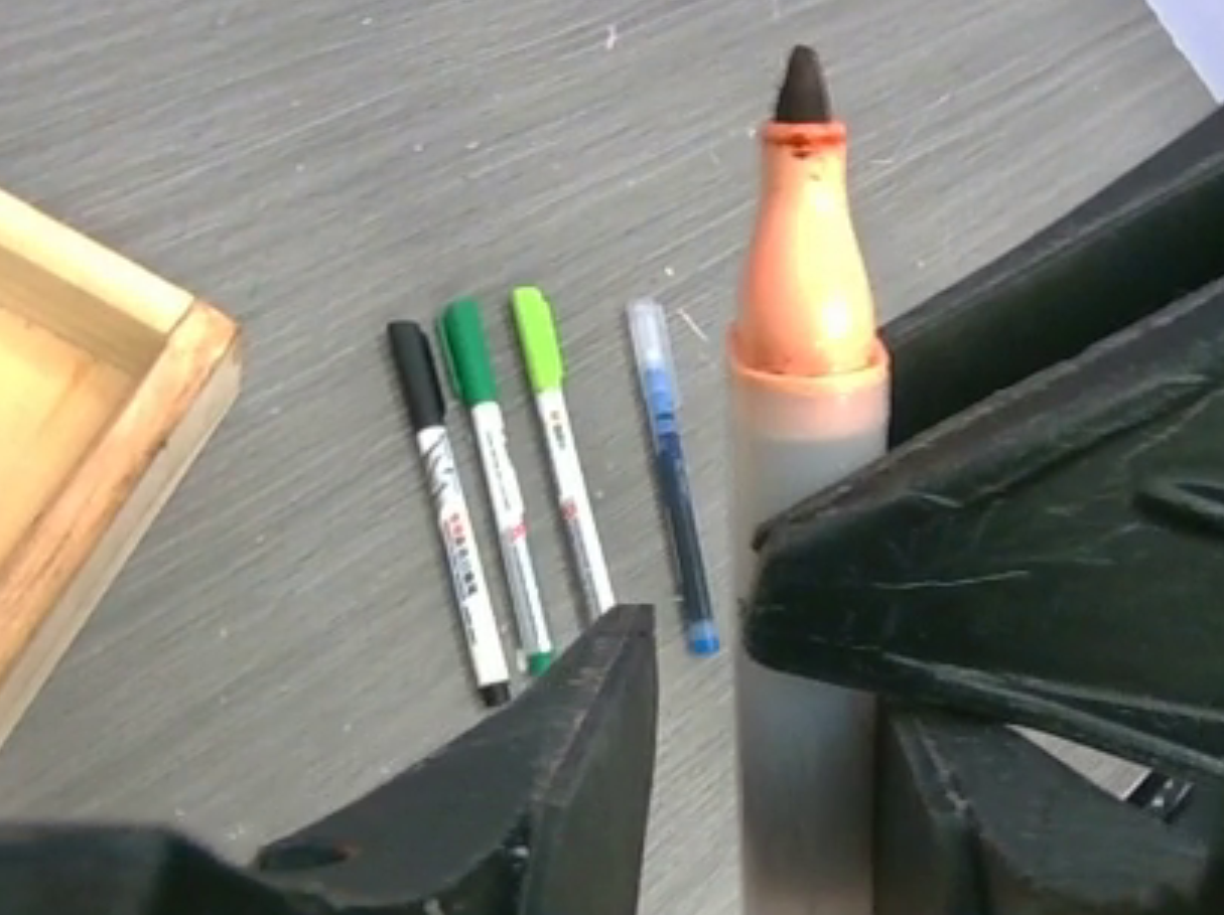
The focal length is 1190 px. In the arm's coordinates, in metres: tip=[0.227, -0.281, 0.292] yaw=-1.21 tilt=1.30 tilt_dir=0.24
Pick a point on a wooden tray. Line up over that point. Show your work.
Wooden tray: at (13, 391)
Where the gripper would land: (750, 635)
Offset right in the picture ≈ -0.138 m
Offset up in the picture ≈ 0.129 m
Picture right, in the arm's axes = (cos(yaw), sin(yaw)) = (cos(-1.21), sin(-1.21)) = (0.353, -0.936)
Picture up, in the arm's axes = (-sin(yaw), cos(yaw)) = (0.936, 0.353)
Move = offset right * picture right + offset up * picture up = -0.138 * (0.353, -0.936) + 0.129 * (0.936, 0.353) = (0.072, 0.175) m
New position = tip + move = (0.227, -0.281) + (0.072, 0.175) = (0.299, -0.106) m
Length of the move = sqrt(0.072^2 + 0.175^2) = 0.189 m
Lined up before the move (within 0.02 m)? 0.189 >= 0.02, so no
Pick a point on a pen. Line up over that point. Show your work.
Pen: at (409, 342)
Where the gripper would land: (750, 635)
Offset right in the picture ≈ -0.023 m
Offset up in the picture ≈ 0.171 m
Picture right, in the arm's axes = (cos(yaw), sin(yaw)) = (cos(-1.21), sin(-1.21)) = (0.353, -0.936)
Picture up, in the arm's axes = (-sin(yaw), cos(yaw)) = (0.936, 0.353)
Move = offset right * picture right + offset up * picture up = -0.023 * (0.353, -0.936) + 0.171 * (0.936, 0.353) = (0.152, 0.082) m
New position = tip + move = (0.227, -0.281) + (0.152, 0.082) = (0.379, -0.199) m
Length of the move = sqrt(0.152^2 + 0.082^2) = 0.173 m
Lined up before the move (within 0.02 m)? 0.173 >= 0.02, so no
